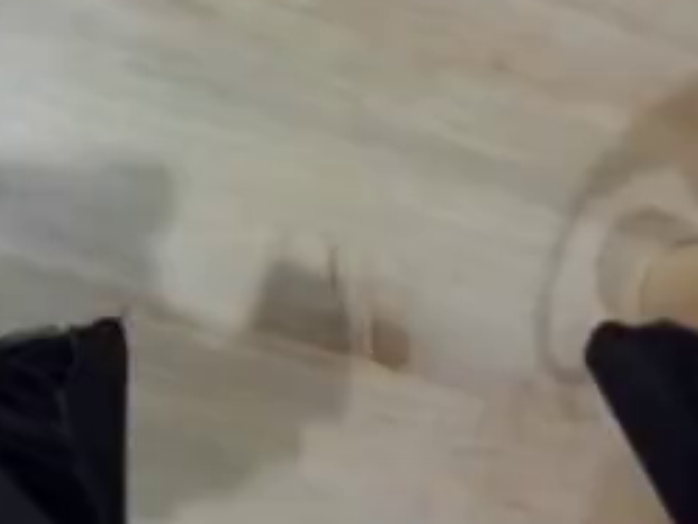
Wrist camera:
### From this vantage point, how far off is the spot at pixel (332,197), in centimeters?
It's 46.8 centimeters away.

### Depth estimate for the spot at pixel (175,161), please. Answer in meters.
Approximately 0.441 meters.

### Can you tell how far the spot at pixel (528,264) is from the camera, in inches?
19.8 inches.

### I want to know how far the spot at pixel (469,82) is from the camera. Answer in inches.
Its depth is about 19.4 inches.

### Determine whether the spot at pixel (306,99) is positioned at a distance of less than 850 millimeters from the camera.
yep

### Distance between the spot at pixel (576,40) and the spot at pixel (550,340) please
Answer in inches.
It's about 5.5 inches.

